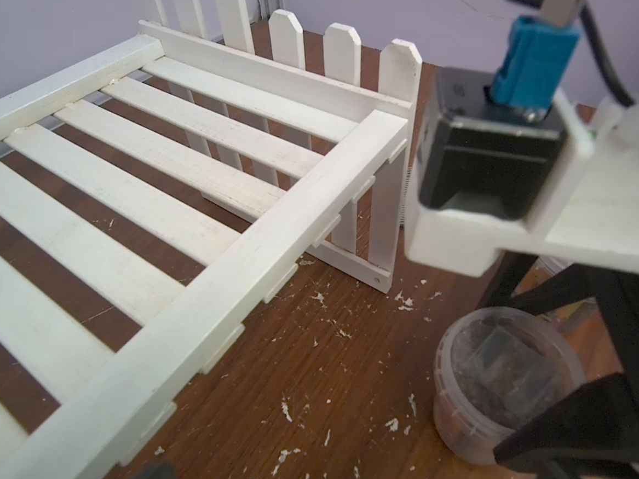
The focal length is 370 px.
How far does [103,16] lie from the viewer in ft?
1.753

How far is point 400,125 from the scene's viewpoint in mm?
188

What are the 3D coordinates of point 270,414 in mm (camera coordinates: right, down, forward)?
(-31, 107, 237)

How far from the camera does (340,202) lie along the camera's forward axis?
0.531 feet

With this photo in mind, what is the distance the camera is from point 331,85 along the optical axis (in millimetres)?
207

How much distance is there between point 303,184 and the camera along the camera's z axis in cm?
16.2

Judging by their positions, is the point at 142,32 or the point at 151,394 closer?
the point at 151,394

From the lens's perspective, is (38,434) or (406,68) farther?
(406,68)

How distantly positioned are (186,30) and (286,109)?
0.314ft

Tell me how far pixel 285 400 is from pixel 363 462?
0.203 ft

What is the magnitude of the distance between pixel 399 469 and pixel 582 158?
194 millimetres

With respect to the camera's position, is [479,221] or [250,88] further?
[250,88]

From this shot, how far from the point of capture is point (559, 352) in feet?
0.581

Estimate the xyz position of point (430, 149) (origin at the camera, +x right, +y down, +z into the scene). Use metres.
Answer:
(0.028, -0.020, 0.091)

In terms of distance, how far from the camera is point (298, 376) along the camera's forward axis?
0.251 m

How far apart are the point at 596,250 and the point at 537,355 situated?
0.373ft

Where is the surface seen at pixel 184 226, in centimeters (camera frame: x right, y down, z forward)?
(-5.9, -0.4, 16.7)

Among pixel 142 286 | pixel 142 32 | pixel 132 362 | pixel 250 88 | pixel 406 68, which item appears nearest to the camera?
pixel 132 362

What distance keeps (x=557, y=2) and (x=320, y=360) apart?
22.5cm

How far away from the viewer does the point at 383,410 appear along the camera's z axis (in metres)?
0.233

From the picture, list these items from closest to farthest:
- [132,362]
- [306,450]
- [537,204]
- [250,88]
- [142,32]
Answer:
1. [537,204]
2. [132,362]
3. [306,450]
4. [250,88]
5. [142,32]

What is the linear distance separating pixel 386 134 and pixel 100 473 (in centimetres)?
16.4

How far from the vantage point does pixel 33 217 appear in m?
0.177
